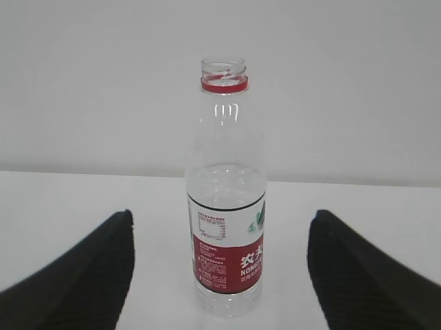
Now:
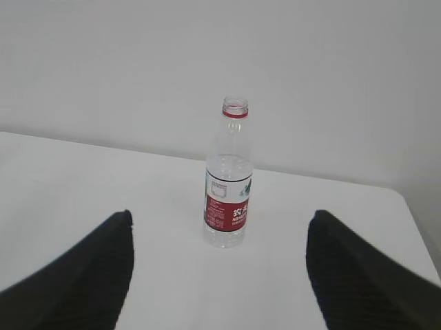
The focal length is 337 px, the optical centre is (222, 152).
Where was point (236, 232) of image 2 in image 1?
[247, 291]
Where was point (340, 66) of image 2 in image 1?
[369, 22]
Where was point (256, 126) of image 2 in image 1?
[258, 124]
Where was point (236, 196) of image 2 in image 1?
[242, 234]
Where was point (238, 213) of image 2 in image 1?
[249, 261]
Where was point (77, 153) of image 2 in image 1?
[15, 188]
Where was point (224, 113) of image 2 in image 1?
[204, 86]
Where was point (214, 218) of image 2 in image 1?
[210, 273]
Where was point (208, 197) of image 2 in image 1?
[195, 240]
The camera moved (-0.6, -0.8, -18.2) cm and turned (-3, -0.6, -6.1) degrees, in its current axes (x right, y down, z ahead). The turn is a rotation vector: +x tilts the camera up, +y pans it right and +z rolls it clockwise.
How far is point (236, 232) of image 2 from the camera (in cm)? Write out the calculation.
In image 1: (247, 291)
Lens distortion: small
With the camera's turn undone = (247, 291) rotated by (3, 0.6, 6.1) degrees = (236, 273)
Parallax in y = 273 - 232 = 41 px
Pixels from centre = 273 - 152 = 121 px
Depth = (focal length * move down - pixels from centre * move ahead) / parallax = (337 * (-0.8) - 121 * (-18.2)) / 41 = (-269.6 - (-2202.2)) / 41 = 1932.6 / 41 = 47.1 cm
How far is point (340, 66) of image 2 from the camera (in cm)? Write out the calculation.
In image 1: (369, 22)
Lens distortion: small
With the camera's turn undone = (369, 22) rotated by (3, 0.6, 6.1) degrees = (391, 18)
Parallax in x = 391 - 340 = 51 px
Pixels from centre = 391 - 222 = 169 px
Depth = (focal length * move right - pixels from centre * move ahead) / parallax = (337 * (-0.6) - 169 * (-18.2)) / 51 = (-202.2 - (-3075.8)) / 51 = 2873.6 / 51 = 56.3 cm
